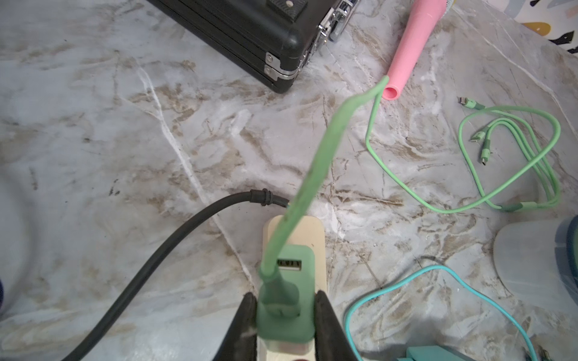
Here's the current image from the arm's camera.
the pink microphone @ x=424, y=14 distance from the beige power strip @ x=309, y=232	10.8 inches
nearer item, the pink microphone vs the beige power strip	the beige power strip
